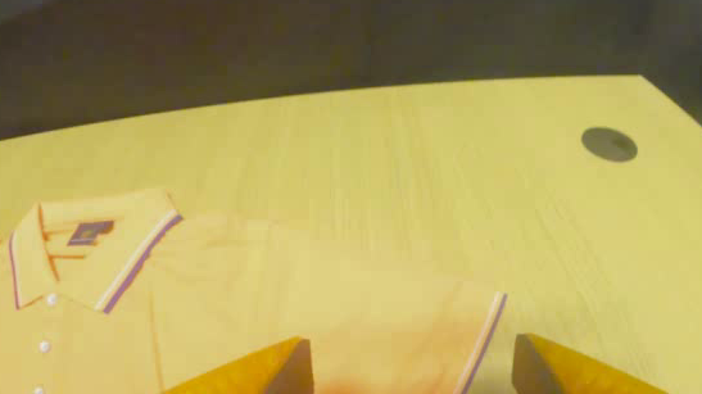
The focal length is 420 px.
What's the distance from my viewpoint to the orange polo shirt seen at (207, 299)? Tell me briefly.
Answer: The orange polo shirt seen at (207, 299) has a depth from the camera of 22.3 centimetres.
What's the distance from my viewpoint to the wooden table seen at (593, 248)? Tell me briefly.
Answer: The wooden table seen at (593, 248) has a depth from the camera of 22.4 centimetres.
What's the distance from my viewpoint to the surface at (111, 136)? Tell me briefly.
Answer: The surface at (111, 136) has a depth from the camera of 40.0 centimetres.
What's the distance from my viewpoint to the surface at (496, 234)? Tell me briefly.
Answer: The surface at (496, 234) has a depth from the camera of 24.6 centimetres.
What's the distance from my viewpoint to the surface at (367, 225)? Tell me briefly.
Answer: The surface at (367, 225) has a depth from the camera of 26.6 centimetres.
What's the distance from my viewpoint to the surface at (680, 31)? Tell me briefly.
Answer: The surface at (680, 31) has a depth from the camera of 32.6 centimetres.
